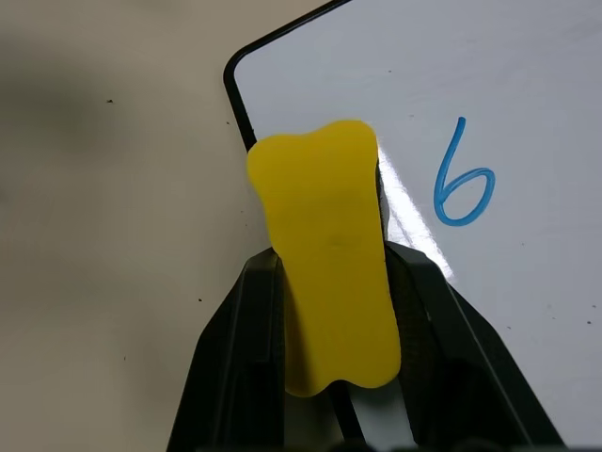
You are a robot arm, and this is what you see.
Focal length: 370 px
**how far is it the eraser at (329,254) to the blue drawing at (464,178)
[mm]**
51 mm

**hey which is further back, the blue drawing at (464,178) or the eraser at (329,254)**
The blue drawing

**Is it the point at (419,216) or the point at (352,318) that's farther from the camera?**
The point at (419,216)

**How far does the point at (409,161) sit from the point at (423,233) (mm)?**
23 mm

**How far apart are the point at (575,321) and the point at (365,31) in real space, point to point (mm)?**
108 mm

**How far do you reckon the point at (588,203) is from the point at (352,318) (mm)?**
73 mm

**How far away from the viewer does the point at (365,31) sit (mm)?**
128 mm

